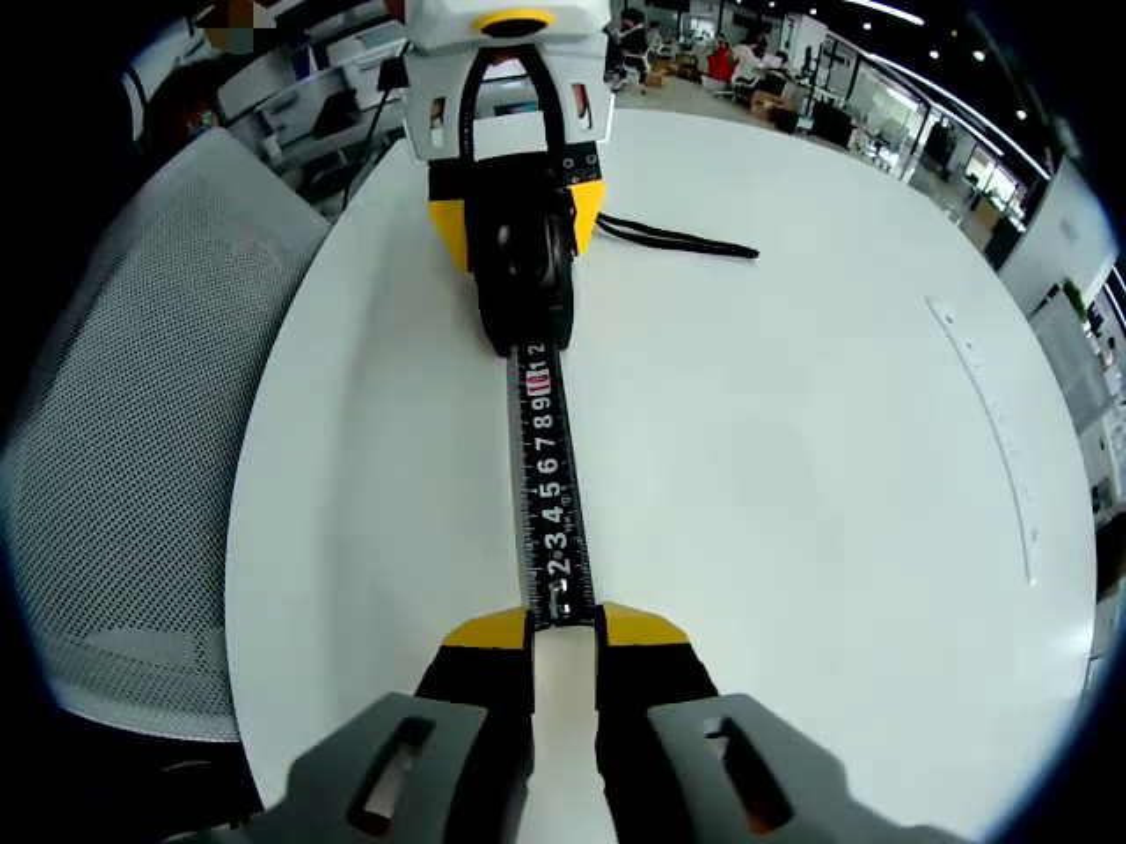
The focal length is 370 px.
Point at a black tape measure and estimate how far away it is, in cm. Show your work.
Pixel: (556, 563)
Endpoints: (520, 489), (575, 481)
Size in pixels = √((575 - 520)² + (489 - 481)²) = 56 px
Physical size ≈ 2.1 cm
Distance = focal length × physical size / size in pixels = 370 × 2.1 / 56 = 13.9 cm
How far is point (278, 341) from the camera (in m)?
0.200
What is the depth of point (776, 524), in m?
0.142
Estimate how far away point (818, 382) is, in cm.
17.4
